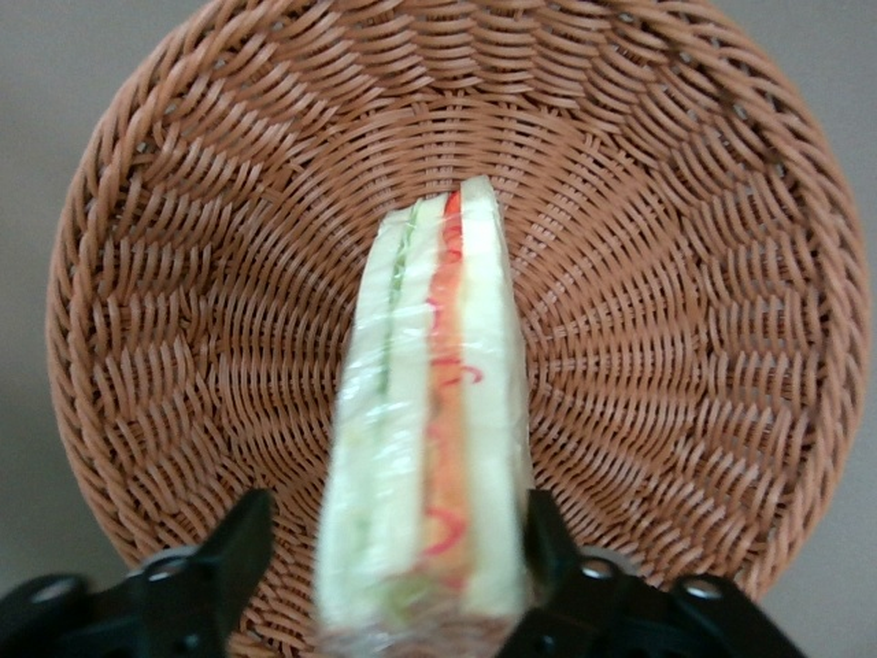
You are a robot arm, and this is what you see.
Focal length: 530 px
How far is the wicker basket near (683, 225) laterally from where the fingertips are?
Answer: 11.2 cm right, roughly.
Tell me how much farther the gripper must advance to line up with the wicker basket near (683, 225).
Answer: About 6.9 cm.
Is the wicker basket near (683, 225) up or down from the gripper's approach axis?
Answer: Shift up.
